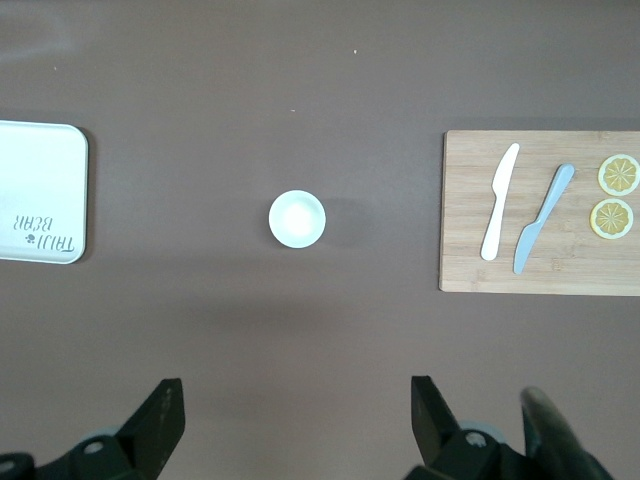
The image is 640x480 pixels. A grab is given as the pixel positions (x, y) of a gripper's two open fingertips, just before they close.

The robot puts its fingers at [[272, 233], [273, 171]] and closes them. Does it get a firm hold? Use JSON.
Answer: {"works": false, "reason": "slips"}

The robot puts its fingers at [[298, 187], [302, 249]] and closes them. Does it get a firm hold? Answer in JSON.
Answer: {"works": true}

